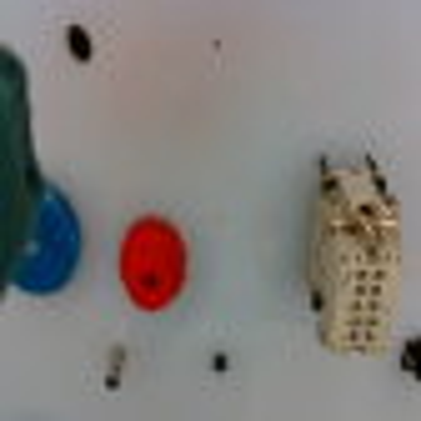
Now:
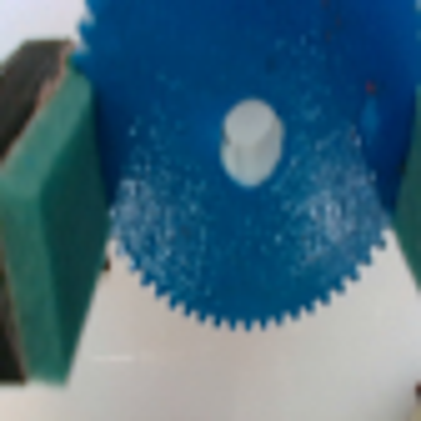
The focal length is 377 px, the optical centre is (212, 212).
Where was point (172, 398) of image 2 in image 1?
out of view
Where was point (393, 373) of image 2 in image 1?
out of view
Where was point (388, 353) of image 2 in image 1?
out of view
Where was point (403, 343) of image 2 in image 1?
out of view
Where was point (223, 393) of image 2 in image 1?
out of view
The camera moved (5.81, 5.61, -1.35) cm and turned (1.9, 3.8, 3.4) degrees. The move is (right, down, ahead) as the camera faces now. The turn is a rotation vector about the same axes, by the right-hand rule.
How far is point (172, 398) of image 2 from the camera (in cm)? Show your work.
Same point in image 1: out of view, so can't triangulate
Depth by eye ~ 43.2 cm
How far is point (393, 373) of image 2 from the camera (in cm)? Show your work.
Same point in image 1: out of view, so can't triangulate
Depth by eye ~ 41.8 cm
